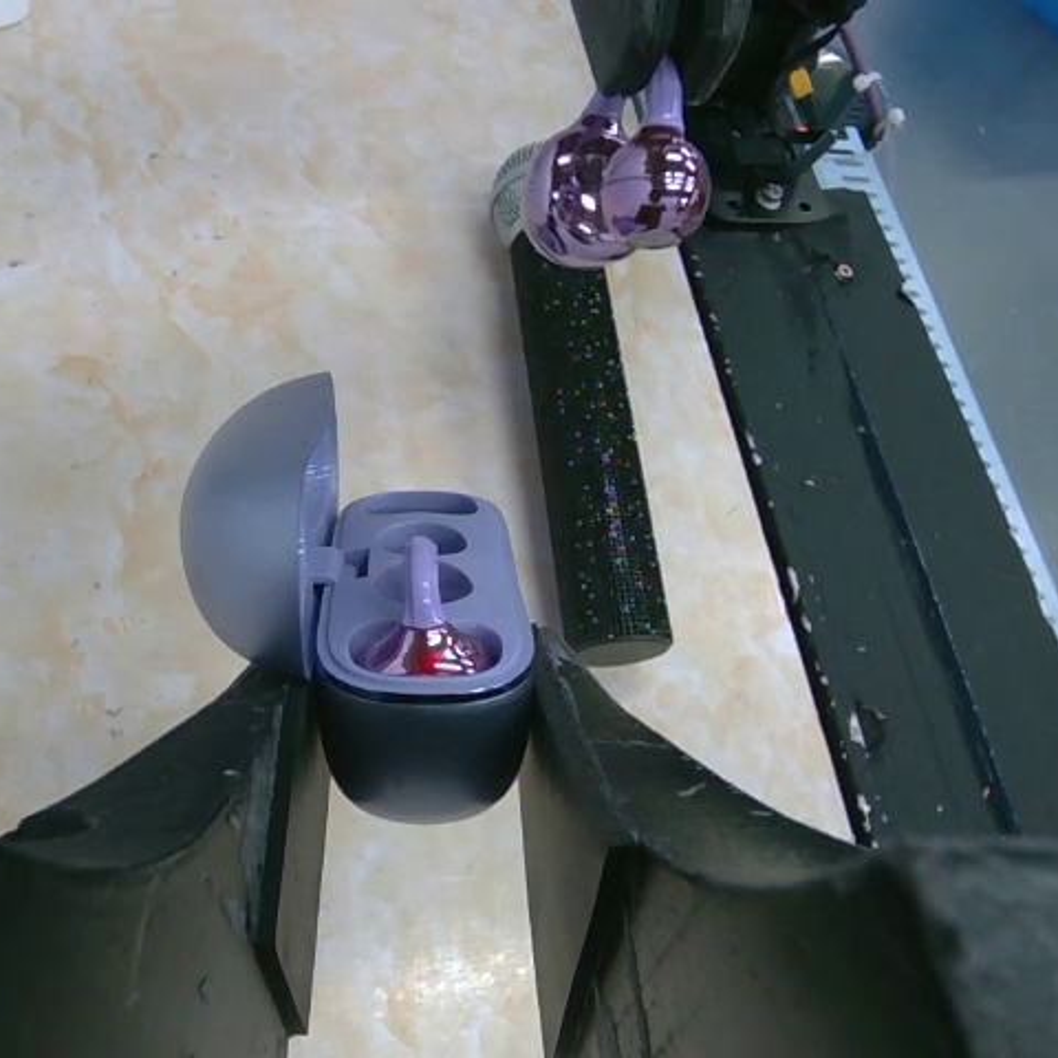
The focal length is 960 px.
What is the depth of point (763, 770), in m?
0.36
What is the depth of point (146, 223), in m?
0.41
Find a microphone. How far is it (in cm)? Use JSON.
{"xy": [616, 622], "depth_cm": 33.6}
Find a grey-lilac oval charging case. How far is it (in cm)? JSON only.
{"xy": [292, 567], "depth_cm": 10.8}
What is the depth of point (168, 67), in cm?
45.0
